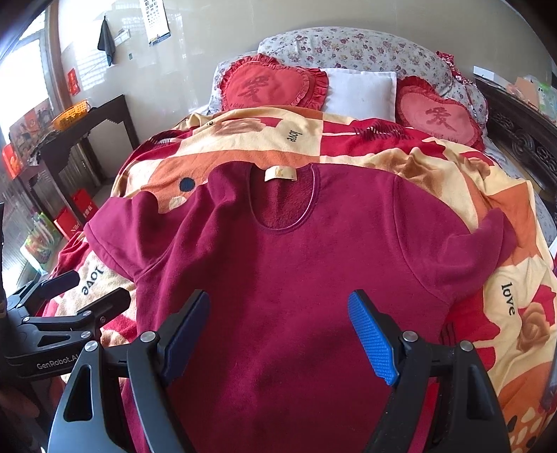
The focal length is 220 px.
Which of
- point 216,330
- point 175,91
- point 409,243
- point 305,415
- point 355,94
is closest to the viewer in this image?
point 305,415

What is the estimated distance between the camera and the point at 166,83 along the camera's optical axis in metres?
1.132

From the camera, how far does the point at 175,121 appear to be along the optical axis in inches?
53.60

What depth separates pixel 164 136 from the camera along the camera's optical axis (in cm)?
52.9

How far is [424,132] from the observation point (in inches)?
16.27

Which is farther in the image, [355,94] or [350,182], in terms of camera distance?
[355,94]

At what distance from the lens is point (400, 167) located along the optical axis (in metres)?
0.292

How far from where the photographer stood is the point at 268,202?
0.954 ft

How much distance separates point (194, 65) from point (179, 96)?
26.7cm

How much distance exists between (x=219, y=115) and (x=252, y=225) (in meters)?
0.401

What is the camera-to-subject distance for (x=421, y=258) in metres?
0.208

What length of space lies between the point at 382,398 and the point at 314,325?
0.101 meters

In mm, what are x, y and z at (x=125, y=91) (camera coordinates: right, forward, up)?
(-1193, 1139, 1076)

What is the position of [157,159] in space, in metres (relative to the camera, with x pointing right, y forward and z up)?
(-0.275, 0.425, 0.154)

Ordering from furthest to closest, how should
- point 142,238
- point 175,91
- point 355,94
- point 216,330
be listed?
point 175,91, point 355,94, point 142,238, point 216,330

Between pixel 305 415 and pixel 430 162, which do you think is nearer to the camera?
pixel 305 415

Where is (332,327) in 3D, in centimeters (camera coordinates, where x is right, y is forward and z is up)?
(5.1, 18.3, -9.4)

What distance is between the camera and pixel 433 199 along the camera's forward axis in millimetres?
223

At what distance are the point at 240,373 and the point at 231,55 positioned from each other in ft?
4.728

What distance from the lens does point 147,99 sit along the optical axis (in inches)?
47.94

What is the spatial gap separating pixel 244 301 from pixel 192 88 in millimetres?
1482

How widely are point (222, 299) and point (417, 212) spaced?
0.253 m
